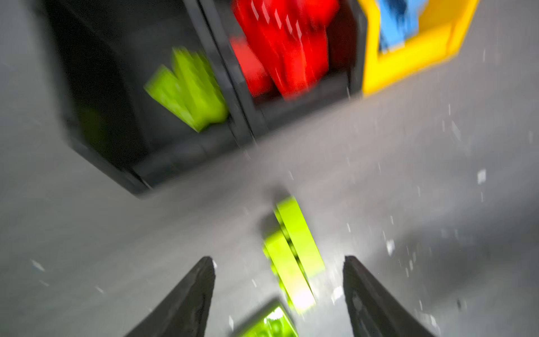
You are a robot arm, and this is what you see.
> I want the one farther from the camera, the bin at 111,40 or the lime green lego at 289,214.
The bin is the more distant one.
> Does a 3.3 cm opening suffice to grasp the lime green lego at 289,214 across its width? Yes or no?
yes
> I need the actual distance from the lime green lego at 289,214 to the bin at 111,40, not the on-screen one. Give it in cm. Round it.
They're about 26 cm apart.
